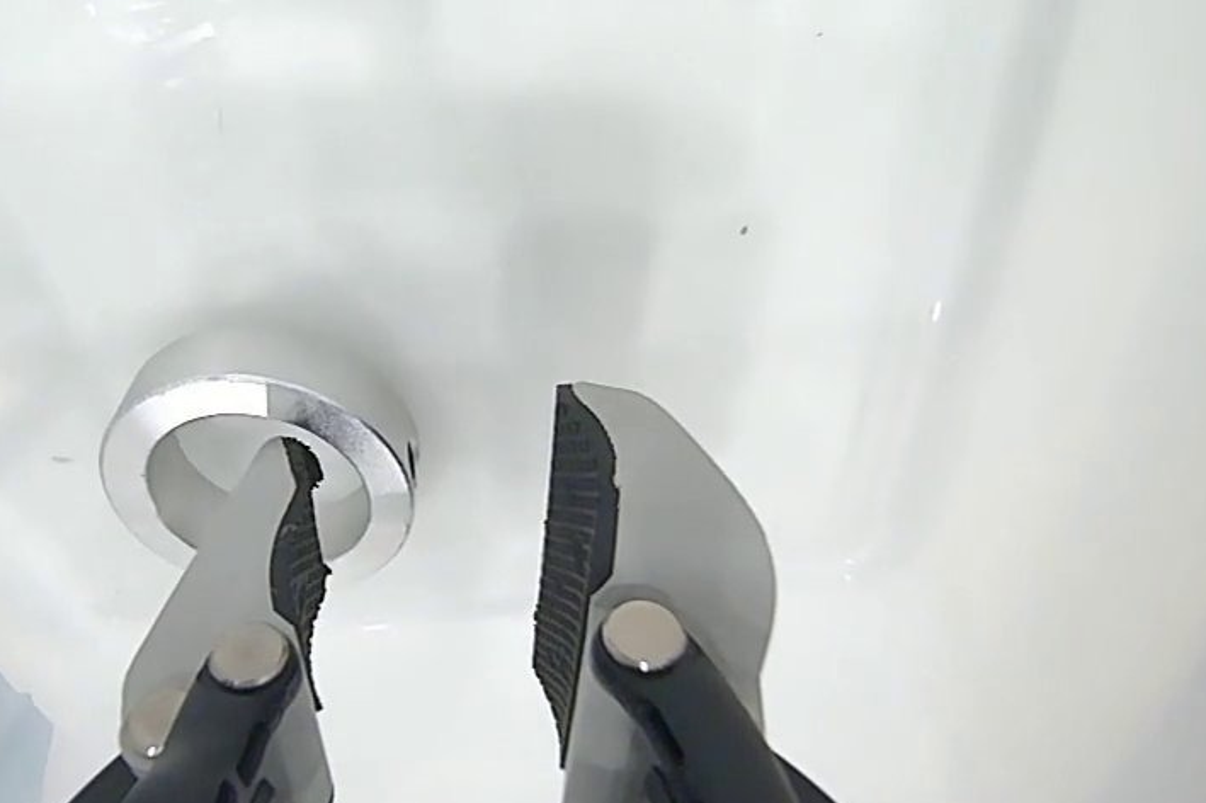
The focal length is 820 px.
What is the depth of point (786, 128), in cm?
10.5
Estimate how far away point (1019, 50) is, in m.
0.097
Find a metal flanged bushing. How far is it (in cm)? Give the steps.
Location: (223, 392)
Edge pixels: (108, 432), (414, 466)
Apparent size = sqrt((414 - 108)^2 + (466 - 432)^2) = 308 px
Actual size ≈ 4.9 cm
Distance from the camera = focal length * actual size / apparent size = 820 * 4.9 / 308 = 13.0 cm
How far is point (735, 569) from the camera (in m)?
0.097
